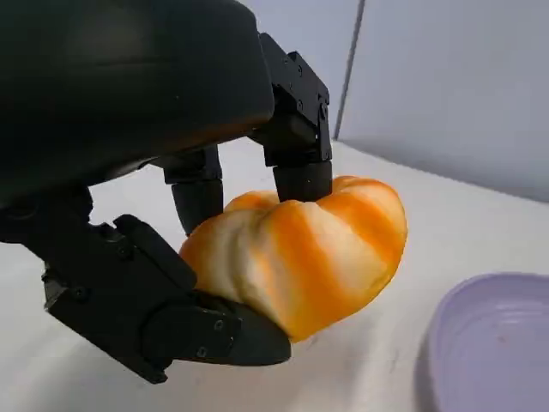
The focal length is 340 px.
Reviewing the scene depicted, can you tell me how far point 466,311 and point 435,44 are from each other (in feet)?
1.007

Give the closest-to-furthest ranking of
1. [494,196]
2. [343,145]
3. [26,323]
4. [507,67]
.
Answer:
[26,323] → [507,67] → [494,196] → [343,145]

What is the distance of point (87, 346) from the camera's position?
18.1 centimetres

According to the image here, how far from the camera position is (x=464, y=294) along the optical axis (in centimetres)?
22.8

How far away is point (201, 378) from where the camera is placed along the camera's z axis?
0.175m

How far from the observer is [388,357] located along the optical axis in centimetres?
20.1

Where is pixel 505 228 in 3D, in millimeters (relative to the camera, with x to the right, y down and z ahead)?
(241, 23, 356)

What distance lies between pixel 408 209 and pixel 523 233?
12.2cm

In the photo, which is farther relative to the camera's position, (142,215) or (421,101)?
(421,101)

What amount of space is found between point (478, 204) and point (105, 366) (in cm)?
40.2

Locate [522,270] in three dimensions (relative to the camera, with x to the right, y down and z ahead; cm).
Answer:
(21.6, 5.6, 29.5)

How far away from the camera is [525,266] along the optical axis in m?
0.301

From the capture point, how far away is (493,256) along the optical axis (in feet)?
1.014

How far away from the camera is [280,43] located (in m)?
0.470

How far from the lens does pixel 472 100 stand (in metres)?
0.397

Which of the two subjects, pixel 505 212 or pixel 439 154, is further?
pixel 439 154

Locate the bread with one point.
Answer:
[300,250]

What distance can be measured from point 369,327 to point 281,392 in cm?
7.5
